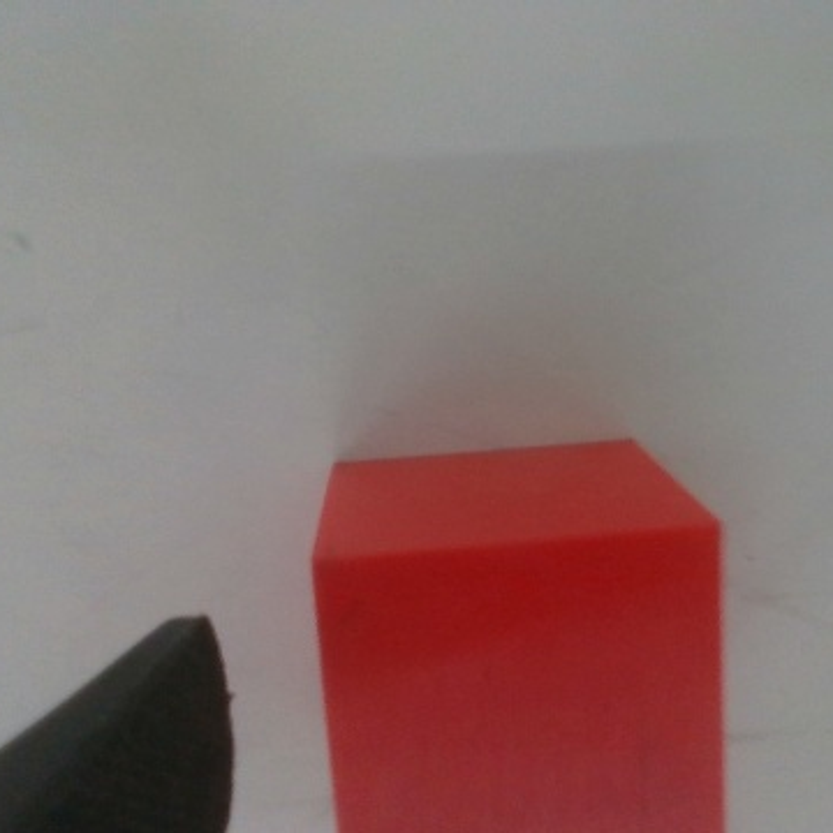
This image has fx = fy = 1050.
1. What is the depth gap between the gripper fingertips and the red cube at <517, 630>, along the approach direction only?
1.4 centimeters
